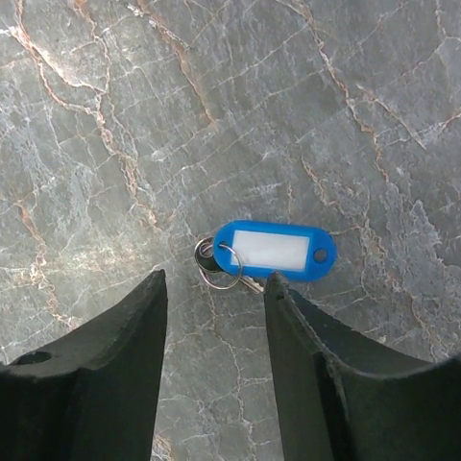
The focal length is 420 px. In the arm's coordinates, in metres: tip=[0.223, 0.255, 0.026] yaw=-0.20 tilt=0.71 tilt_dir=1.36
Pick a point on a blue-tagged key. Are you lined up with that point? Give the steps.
Blue-tagged key: pixel (288, 249)
Where the gripper would land if it went straight down: (215, 268)
Error right in the image ≈ 0.028 m
Error up in the image ≈ 0.008 m
Image right, in the arm's axes = (cos(yaw), sin(yaw)) = (cos(-0.20), sin(-0.20)) = (0.980, -0.199)
Image up, in the arm's axes = (-sin(yaw), cos(yaw)) = (0.199, 0.980)
Move = error right * image right + error up * image up = 0.028 * (0.980, -0.199) + 0.008 * (0.199, 0.980) = (0.029, 0.002) m
New position = tip + move = (0.223, 0.255) + (0.029, 0.002) = (0.252, 0.257) m
Length of the move = sqrt(0.029^2 + 0.002^2) = 0.029 m
Lined up (within 0.02 m)? 0.029 >= 0.02, so no
